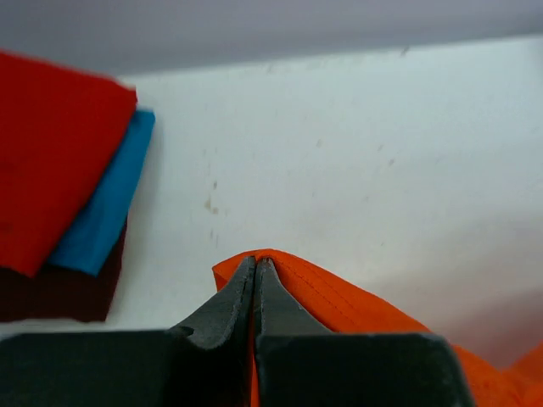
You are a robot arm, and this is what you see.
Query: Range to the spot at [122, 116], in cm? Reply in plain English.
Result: The spot at [122, 116] has a depth from the camera of 40.5 centimetres.
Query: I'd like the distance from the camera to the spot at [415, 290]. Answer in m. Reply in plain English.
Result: From the lens, the spot at [415, 290] is about 0.417 metres away.
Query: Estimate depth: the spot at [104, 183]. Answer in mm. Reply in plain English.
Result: Measured from the camera, the spot at [104, 183] is 380 millimetres away.
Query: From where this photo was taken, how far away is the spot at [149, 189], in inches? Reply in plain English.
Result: The spot at [149, 189] has a depth from the camera of 17.7 inches.
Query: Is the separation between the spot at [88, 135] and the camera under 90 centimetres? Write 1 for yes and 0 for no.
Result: 1
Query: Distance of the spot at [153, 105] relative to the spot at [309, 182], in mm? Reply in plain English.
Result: The spot at [309, 182] and the spot at [153, 105] sit about 263 millimetres from each other.
